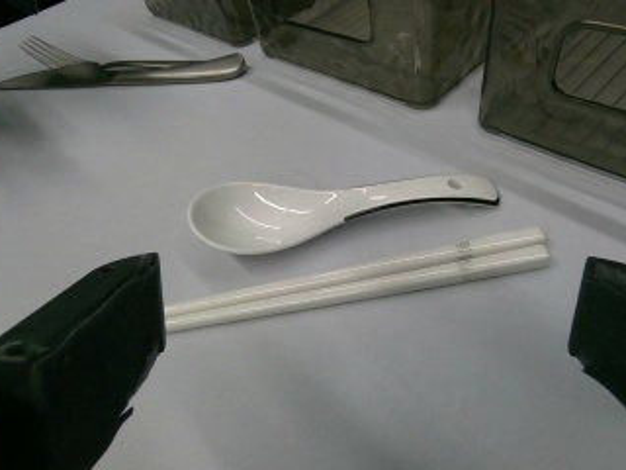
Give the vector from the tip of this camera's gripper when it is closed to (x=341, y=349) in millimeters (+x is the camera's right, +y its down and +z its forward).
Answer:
(-1, 35, 42)

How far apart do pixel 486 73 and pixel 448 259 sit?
9.3cm

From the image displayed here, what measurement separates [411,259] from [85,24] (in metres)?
0.437

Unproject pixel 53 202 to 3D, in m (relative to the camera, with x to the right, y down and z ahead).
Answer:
(-0.150, -0.019, 0.249)

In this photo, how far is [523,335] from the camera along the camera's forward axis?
14.3 centimetres

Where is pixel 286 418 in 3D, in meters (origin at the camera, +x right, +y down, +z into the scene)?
(-0.009, 0.061, 0.142)

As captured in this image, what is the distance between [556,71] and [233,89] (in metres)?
0.198

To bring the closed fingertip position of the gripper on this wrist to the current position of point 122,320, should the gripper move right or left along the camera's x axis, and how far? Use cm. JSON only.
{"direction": "left", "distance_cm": 4.4}

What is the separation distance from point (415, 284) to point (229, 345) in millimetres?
76

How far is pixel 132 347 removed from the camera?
7.5 centimetres

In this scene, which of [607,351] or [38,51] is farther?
[38,51]

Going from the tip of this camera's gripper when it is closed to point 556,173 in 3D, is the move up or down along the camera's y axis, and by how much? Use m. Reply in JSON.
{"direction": "up", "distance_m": 0.034}

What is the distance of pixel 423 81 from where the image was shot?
222mm

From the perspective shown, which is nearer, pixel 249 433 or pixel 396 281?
pixel 249 433

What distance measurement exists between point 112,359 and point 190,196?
165 millimetres

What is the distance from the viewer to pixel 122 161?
26.2 centimetres

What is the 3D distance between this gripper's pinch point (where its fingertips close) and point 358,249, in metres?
0.070

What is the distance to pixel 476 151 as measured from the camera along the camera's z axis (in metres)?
0.205

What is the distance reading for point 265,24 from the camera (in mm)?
290

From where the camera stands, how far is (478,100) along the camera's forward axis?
230 mm

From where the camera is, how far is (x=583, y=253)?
15.8 centimetres

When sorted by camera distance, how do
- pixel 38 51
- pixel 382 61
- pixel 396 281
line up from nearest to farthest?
pixel 396 281 < pixel 382 61 < pixel 38 51

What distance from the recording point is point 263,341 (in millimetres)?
163

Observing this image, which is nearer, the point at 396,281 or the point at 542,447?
the point at 542,447

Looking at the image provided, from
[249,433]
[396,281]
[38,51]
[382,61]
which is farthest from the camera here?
[38,51]

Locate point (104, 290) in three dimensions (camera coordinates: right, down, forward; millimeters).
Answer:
(-35, 9, 72)

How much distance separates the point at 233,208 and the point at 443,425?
12.7 cm
